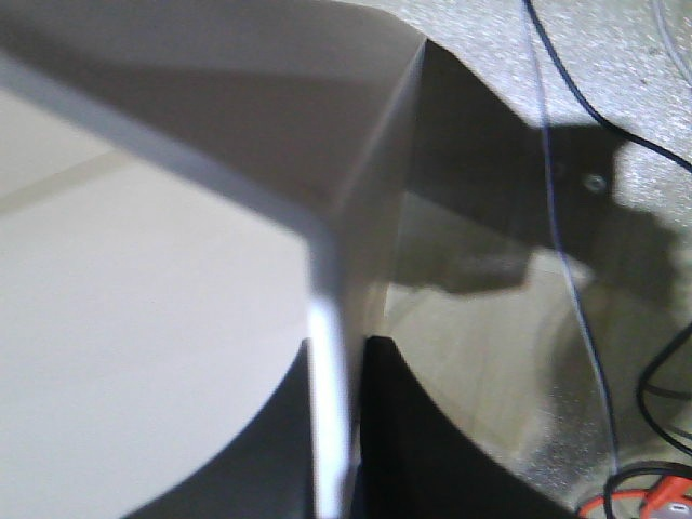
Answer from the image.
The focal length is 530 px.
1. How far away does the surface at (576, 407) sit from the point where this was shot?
Approx. 59.9 cm
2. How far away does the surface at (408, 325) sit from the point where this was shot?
Approx. 65.1 cm
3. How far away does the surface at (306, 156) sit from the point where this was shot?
Approx. 10.0 cm
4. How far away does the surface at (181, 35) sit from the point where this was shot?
Approx. 13.8 cm
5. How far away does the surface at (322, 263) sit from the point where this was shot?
Approx. 7.7 cm
